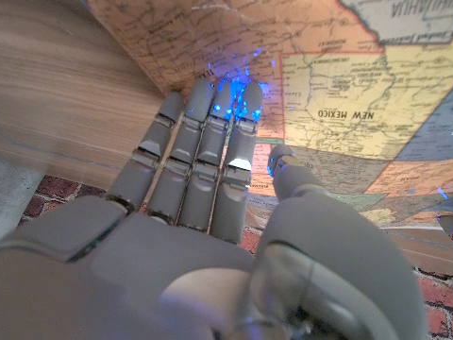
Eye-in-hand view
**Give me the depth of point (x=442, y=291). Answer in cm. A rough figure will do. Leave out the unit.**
62

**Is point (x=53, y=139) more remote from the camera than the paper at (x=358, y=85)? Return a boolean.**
true

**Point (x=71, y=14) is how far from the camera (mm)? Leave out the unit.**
118

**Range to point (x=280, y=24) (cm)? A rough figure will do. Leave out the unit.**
10

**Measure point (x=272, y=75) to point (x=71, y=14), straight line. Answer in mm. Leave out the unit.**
122

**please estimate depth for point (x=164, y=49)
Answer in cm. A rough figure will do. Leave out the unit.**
12

